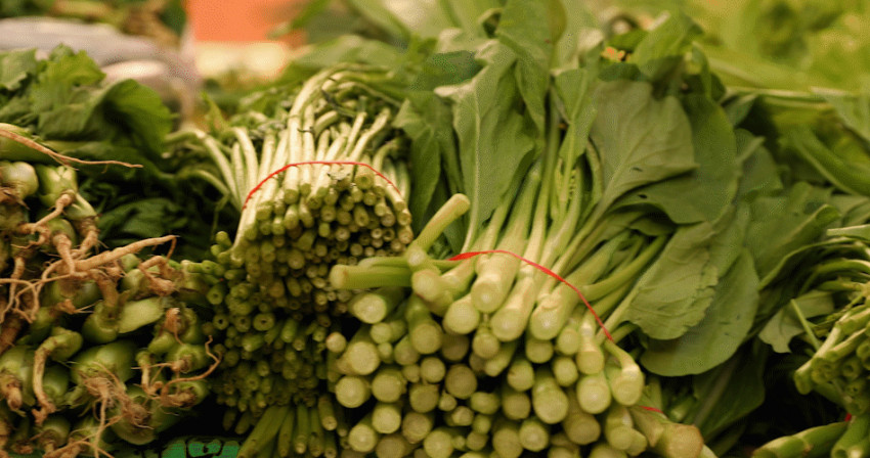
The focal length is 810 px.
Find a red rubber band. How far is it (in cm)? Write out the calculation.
Pixel: (542, 270)
Opposite edges: (459, 254), (612, 337)
Span in pixels = sqrt((612 - 459)**2 + (337 - 254)**2) = 174 px
Actual span ~ 10.8 cm
Depth = focal length * actual span / span in pixels = 810 * 10.8 / 174 = 50.3 cm
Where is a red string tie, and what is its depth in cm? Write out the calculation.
Pixel: (317, 163)
Opposite edges: (248, 193), (389, 179)
Span in pixels = sqrt((389 - 248)**2 + (193 - 179)**2) = 142 px
Actual span ~ 8.7 cm
Depth = focal length * actual span / span in pixels = 810 * 8.7 / 142 = 49.6 cm
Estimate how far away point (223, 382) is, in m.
0.492
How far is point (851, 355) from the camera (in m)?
0.470
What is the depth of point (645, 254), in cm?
55.4
